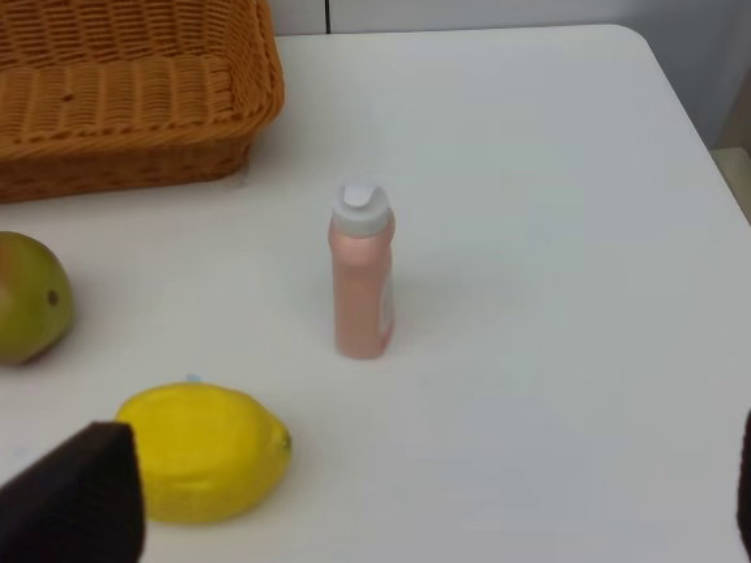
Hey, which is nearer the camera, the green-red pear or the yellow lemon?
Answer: The yellow lemon sits closer.
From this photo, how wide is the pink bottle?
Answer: Somewhere near 3.1 cm.
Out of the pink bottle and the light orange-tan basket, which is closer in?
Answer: That's the pink bottle.
